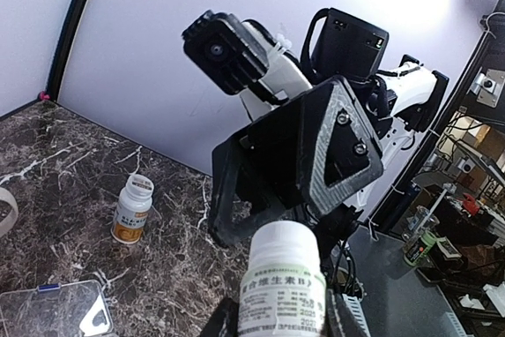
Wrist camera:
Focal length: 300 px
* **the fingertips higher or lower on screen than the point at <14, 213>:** lower
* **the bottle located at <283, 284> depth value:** 8.1 centimeters
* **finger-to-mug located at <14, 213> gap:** 31.7 centimeters
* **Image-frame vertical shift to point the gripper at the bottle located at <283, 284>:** up
